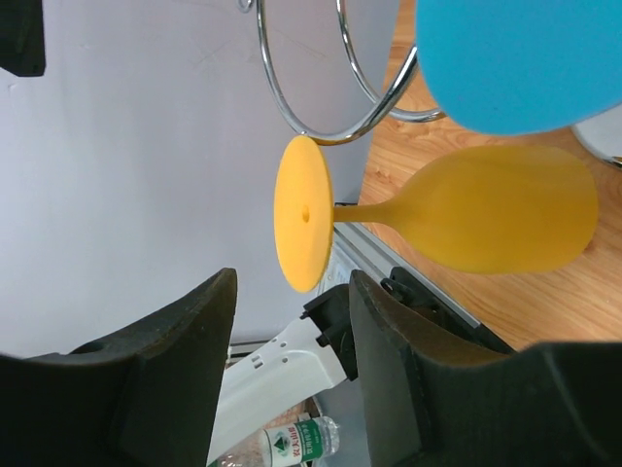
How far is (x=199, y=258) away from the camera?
0.637m

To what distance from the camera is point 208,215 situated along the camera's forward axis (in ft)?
2.004

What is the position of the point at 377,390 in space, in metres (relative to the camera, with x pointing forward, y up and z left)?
(0.093, -0.039, -0.017)

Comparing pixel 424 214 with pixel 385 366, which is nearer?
pixel 385 366

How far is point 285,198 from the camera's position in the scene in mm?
204

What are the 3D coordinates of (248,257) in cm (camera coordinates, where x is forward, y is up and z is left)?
(66.6, -4.6, 10.5)

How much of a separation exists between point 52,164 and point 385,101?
0.536m

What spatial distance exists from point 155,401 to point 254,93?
0.542 meters

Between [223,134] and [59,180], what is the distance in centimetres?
23.4

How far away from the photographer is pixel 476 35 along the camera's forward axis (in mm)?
80

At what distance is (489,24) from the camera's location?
7.7cm

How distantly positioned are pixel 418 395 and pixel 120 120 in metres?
0.557

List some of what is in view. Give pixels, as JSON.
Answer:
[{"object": "yellow plastic wine glass", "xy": [486, 209]}]

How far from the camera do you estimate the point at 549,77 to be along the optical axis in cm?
6.5

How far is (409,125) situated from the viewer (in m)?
0.488

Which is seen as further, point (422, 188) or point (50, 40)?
point (50, 40)

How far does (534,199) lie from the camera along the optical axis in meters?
0.196
